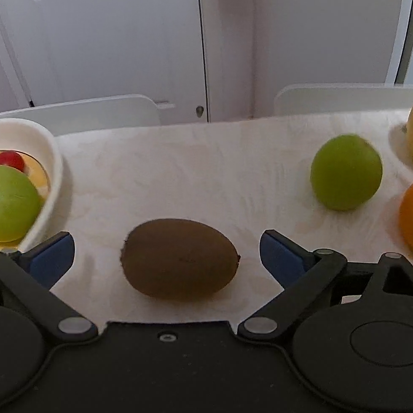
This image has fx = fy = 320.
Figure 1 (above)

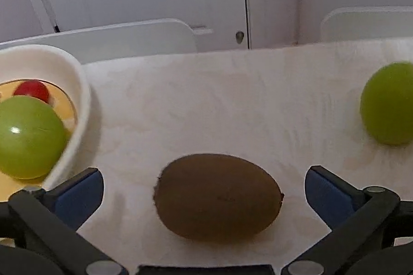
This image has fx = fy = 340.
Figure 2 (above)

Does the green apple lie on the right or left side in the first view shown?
right
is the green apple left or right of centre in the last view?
right
